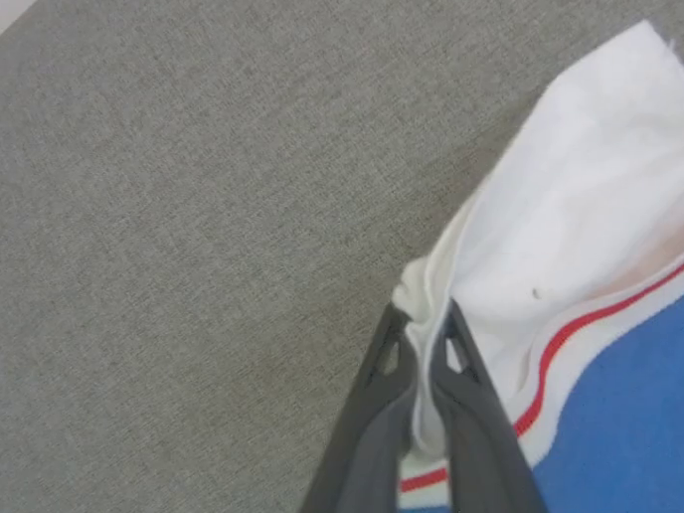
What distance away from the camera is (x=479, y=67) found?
6.45 inches

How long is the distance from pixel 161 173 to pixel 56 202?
4.8 centimetres

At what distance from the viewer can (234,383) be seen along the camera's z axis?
0.186m

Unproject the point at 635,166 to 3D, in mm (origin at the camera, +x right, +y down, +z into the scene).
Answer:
(88, -27, 137)

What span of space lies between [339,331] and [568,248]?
0.083 m

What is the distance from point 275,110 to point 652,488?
18.8cm

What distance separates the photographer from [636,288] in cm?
13.7

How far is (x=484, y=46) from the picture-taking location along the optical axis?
0.537 ft

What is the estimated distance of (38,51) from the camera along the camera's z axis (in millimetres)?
217

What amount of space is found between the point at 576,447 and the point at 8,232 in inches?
9.29

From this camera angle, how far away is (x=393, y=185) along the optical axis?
0.170m

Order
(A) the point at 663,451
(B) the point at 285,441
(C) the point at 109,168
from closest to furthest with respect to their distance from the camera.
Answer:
1. (A) the point at 663,451
2. (B) the point at 285,441
3. (C) the point at 109,168

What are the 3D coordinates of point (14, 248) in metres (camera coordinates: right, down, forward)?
(-0.134, -0.003, 0.213)

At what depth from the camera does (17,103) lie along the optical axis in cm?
21.7

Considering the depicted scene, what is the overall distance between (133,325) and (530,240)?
0.151 meters

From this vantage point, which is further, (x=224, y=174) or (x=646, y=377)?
(x=224, y=174)

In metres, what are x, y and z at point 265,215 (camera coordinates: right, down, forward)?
(-0.028, -0.015, 0.183)

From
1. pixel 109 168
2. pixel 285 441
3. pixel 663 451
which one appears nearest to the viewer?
pixel 663 451

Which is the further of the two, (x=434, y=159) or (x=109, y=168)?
(x=109, y=168)

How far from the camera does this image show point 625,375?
0.149 m

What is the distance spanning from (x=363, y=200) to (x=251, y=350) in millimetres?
69

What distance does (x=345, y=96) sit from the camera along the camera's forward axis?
176mm
